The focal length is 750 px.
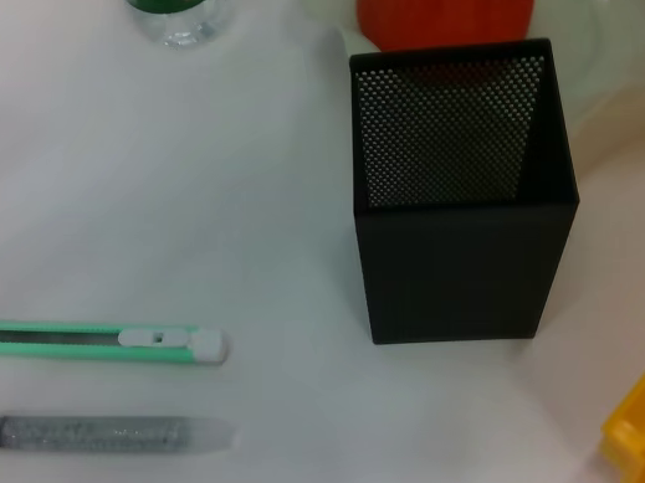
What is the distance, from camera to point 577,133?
1.219ft

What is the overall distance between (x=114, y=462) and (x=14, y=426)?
0.153ft

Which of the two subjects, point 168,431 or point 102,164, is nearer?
point 168,431

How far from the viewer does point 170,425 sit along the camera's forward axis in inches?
12.60

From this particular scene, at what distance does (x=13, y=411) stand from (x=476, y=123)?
241 millimetres

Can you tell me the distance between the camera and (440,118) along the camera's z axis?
306mm

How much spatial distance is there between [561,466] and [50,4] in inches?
15.75

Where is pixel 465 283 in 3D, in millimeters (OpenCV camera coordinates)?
(54, 16, 287)

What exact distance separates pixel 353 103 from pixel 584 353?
0.492 ft

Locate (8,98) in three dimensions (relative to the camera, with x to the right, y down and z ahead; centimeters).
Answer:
(-18.3, -8.3, 44.2)

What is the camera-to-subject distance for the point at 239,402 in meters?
0.332

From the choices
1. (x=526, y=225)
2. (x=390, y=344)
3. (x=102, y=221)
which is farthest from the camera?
(x=102, y=221)

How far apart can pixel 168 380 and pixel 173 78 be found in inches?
7.29

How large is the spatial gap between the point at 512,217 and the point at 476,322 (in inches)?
3.35

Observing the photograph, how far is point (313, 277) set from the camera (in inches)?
14.23

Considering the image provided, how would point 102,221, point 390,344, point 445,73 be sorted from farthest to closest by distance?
1. point 102,221
2. point 390,344
3. point 445,73

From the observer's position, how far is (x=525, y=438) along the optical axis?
312 mm

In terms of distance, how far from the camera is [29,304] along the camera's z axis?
369mm

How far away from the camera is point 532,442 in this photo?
31.1cm

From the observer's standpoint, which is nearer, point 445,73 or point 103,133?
point 445,73

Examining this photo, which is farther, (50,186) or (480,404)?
(50,186)

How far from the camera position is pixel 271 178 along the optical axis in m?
0.394

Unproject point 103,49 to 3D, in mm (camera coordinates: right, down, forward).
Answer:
(-131, -115, 456)
